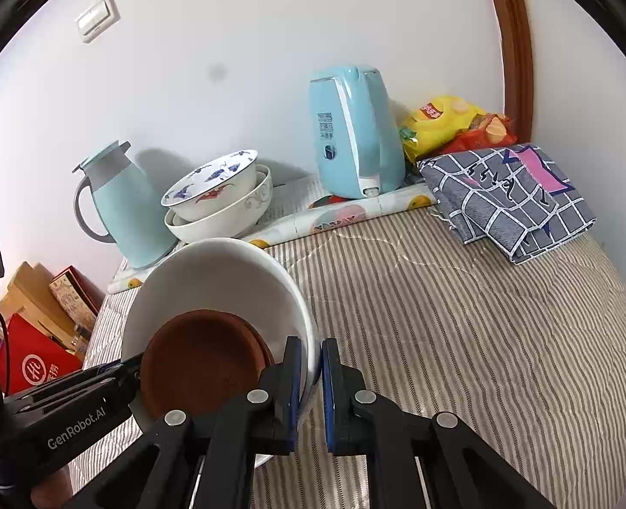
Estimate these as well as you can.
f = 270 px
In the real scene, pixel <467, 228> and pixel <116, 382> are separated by 0.371 m, point to point.
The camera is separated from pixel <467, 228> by 0.299 m.
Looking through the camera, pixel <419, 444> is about 0.057 m away.
